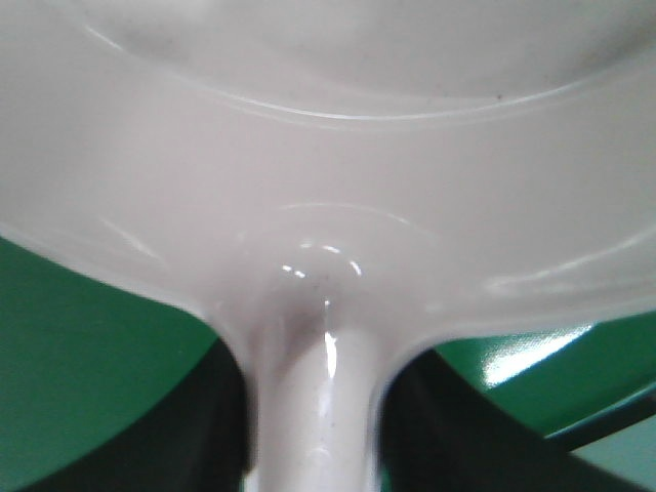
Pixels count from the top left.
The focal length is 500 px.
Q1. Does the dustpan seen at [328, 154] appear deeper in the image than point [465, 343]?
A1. no

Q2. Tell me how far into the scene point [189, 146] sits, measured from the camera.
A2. ~12.5 cm

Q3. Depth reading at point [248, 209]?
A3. ~12.0 cm

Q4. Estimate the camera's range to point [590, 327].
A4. ~17.4 cm

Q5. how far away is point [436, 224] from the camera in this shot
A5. ~11.6 cm

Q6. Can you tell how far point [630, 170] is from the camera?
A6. ~11.2 cm

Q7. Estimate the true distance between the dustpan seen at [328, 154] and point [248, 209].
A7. ~2.6 cm

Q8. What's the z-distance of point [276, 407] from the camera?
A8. ~7.9 cm

